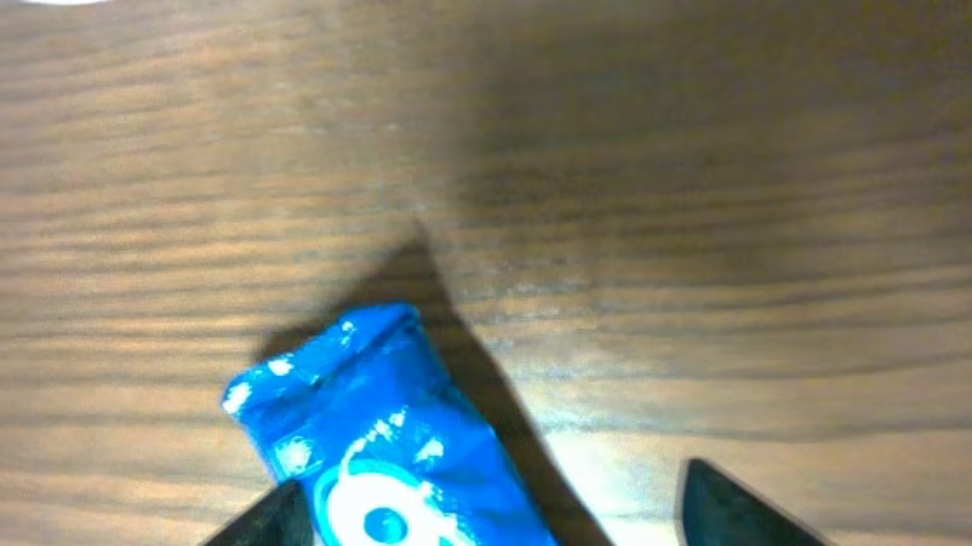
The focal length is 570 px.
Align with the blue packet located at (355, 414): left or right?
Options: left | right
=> left
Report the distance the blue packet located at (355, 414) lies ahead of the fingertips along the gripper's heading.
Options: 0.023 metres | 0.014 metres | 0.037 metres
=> 0.037 metres
